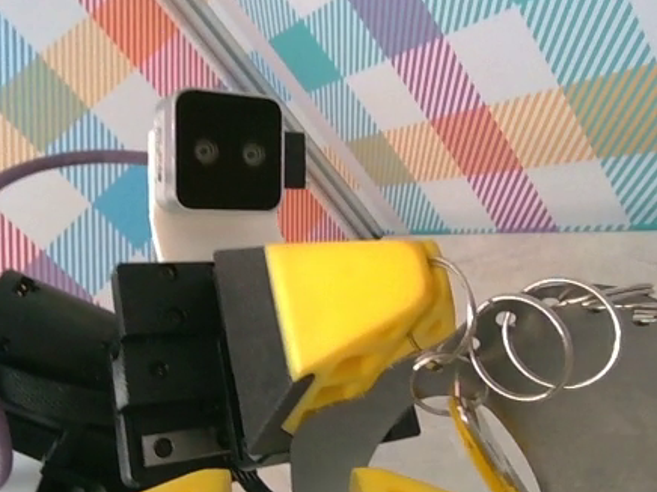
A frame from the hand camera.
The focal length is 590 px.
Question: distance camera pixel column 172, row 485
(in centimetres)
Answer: 8.1 centimetres.

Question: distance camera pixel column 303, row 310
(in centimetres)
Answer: 13.5 centimetres.

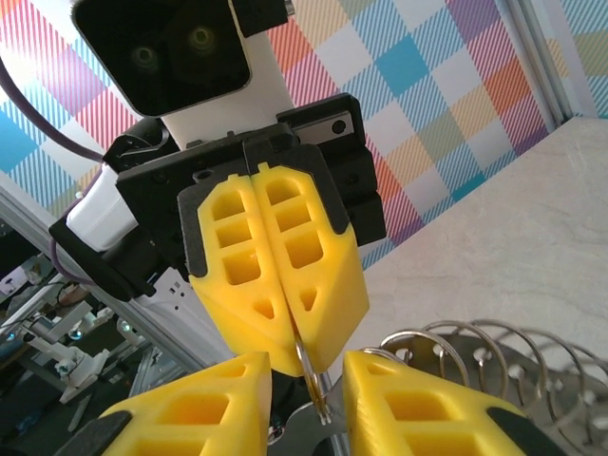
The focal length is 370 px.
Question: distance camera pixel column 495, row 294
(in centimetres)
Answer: 56.5 centimetres.

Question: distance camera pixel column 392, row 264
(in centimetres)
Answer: 77.9 centimetres.

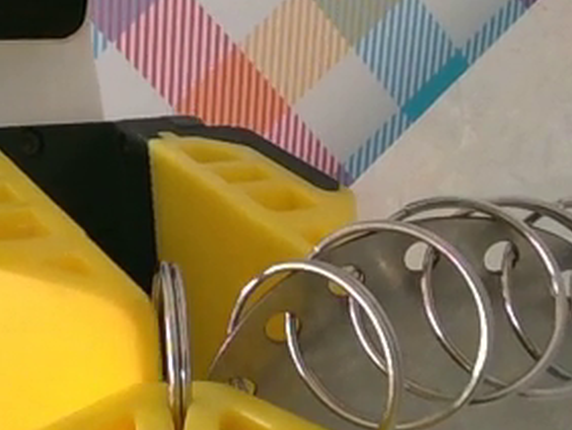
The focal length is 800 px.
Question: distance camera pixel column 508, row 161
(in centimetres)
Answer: 66.2 centimetres.

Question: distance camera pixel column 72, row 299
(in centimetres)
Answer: 9.3 centimetres.

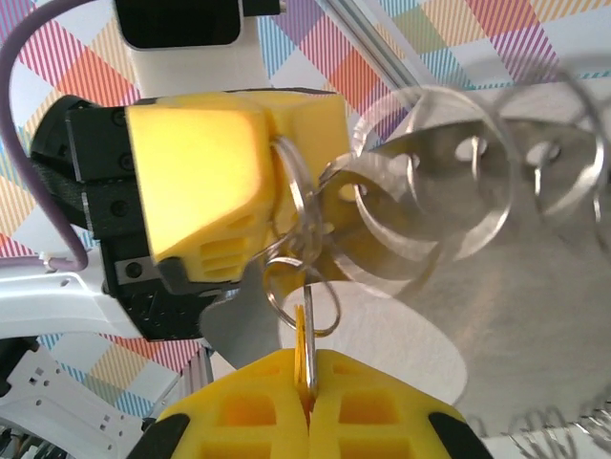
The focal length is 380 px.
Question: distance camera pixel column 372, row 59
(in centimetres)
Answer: 78.1 centimetres.

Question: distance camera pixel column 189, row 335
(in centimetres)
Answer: 24.8 centimetres.

